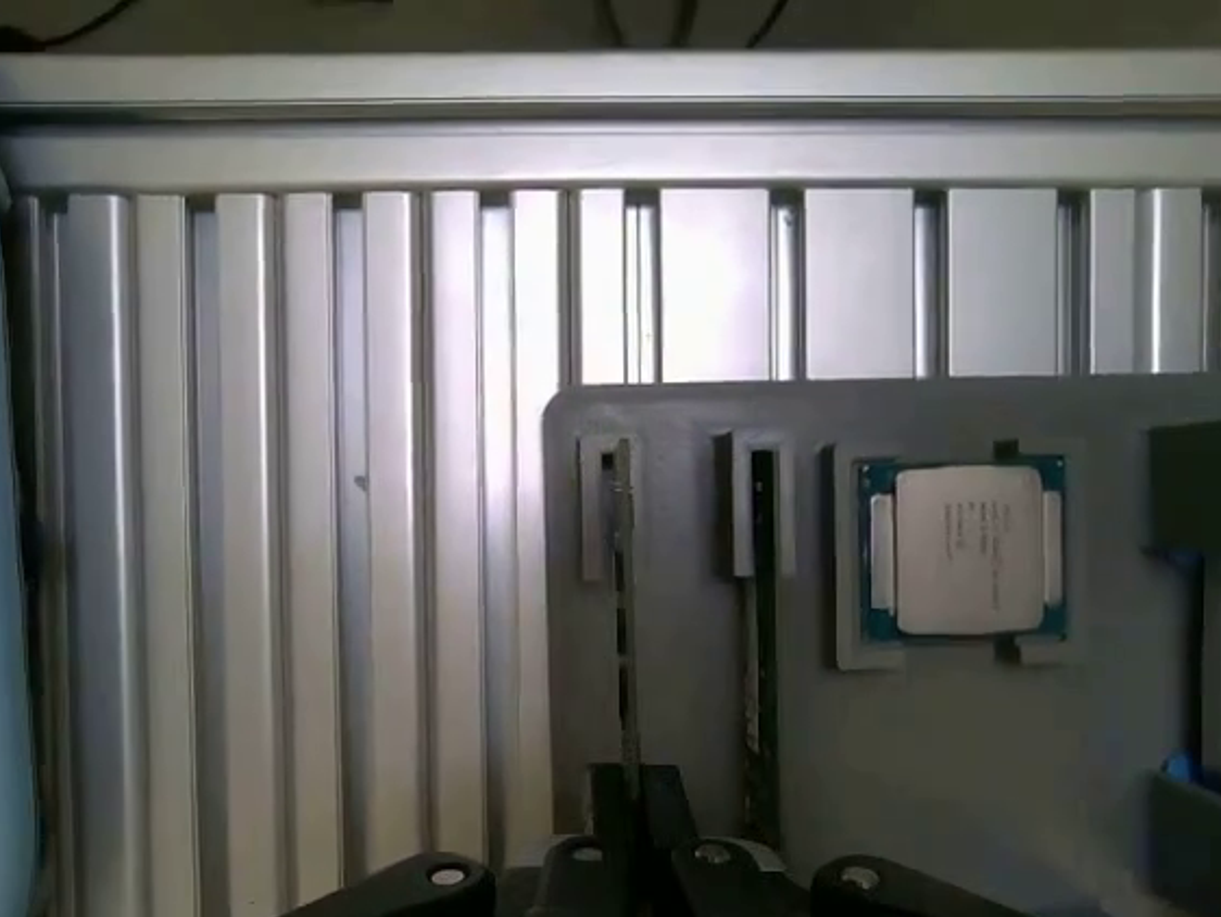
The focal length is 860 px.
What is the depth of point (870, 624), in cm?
21.5
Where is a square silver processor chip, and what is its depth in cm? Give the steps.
Position in the image: (970, 522)
Opposite edges: (970, 465), (975, 632)
Size in the image = sqrt((975 - 970)^2 + (632 - 465)^2) = 167 px
Real size ≈ 4.2 cm
Depth = focal length * real size / size in the image = 860 * 4.2 / 167 = 21.6 cm
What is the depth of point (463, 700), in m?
0.235
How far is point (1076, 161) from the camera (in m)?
0.233
